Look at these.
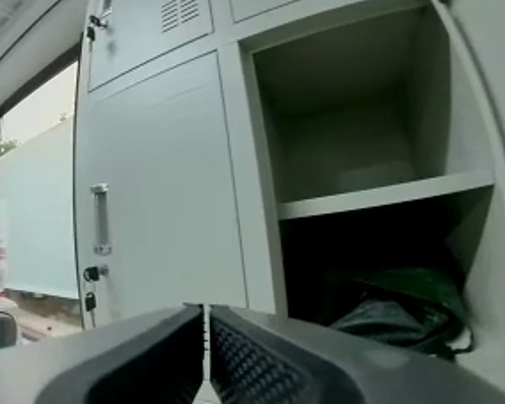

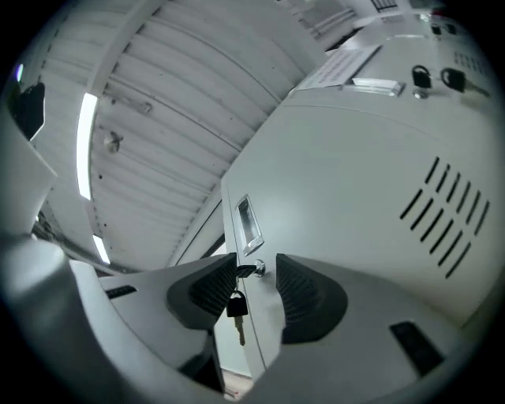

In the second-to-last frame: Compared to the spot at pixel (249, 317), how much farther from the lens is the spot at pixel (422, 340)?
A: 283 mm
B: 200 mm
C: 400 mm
B
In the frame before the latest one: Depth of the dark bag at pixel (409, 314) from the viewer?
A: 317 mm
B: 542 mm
A
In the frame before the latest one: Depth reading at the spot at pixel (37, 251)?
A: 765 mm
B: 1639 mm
B
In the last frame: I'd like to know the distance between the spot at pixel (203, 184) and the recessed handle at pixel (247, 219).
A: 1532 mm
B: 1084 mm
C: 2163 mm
A
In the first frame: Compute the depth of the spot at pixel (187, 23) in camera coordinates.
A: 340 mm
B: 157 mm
A
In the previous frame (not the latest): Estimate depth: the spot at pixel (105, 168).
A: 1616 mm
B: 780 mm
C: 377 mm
C
